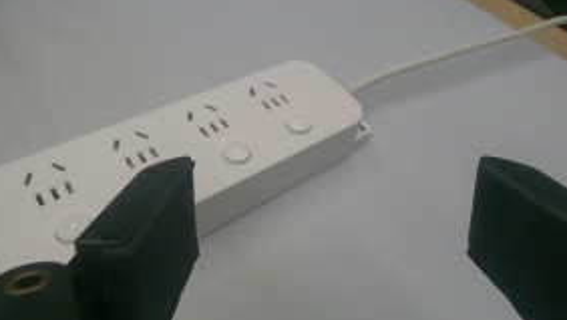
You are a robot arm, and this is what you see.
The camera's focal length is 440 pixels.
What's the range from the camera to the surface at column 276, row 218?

Roughly 24.4 centimeters from the viewpoint.

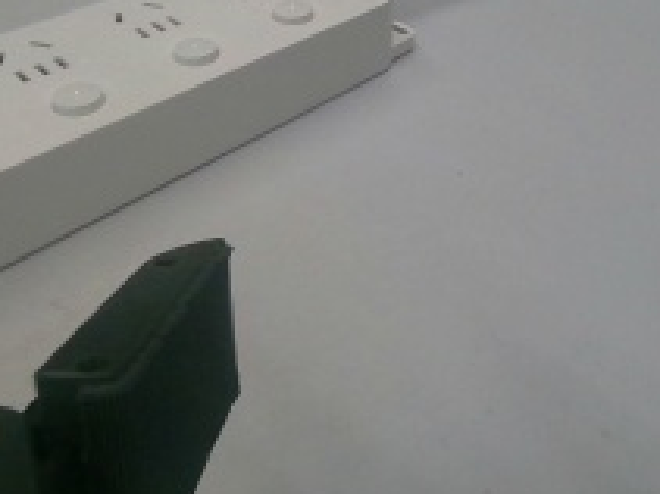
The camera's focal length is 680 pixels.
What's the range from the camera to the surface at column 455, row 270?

Roughly 20.6 centimeters from the viewpoint.

